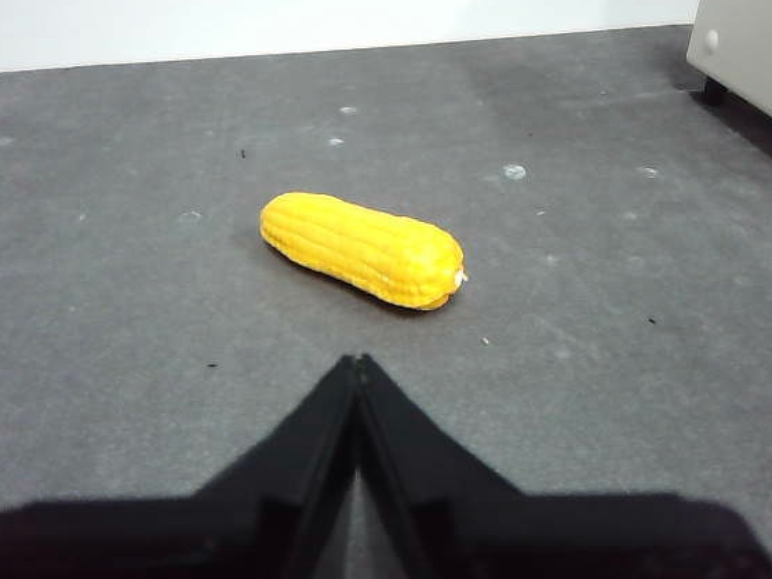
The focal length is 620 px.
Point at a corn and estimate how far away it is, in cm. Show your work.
Location: (364, 248)
Opposite edges: (352, 284), (373, 210)
Size in pixels = √((373 - 352)² + (284 - 210)²) = 77 px
True size ≈ 4.2 cm
Depth = focal length · true size / size in pixels = 620 · 4.2 / 77 = 33.8 cm
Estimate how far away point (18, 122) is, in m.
0.58
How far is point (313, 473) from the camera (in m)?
0.08
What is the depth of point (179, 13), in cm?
69.8
